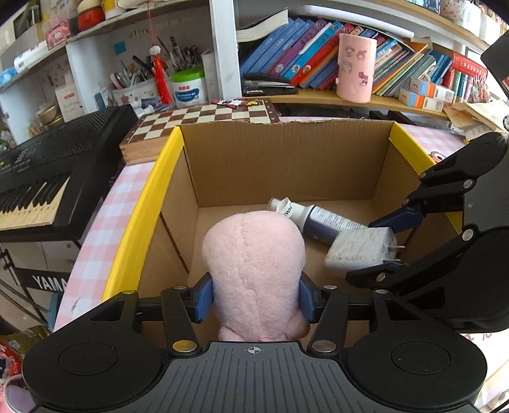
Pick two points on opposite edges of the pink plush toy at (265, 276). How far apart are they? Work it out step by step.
Actual size: about 4.9 cm
Endpoints: (212, 279), (301, 274)
Size in pixels = sqrt((301 - 212)^2 + (279 - 274)^2) = 89 px
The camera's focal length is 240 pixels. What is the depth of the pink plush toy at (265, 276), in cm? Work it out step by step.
Depth = focal length * actual size / size in pixels = 240 * 4.9 / 89 = 13.2 cm
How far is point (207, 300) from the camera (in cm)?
11.4
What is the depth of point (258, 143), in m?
0.23
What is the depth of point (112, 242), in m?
0.27
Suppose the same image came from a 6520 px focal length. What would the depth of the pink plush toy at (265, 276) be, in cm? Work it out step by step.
Depth = focal length * actual size / size in pixels = 6520 * 4.9 / 89 = 359.0 cm
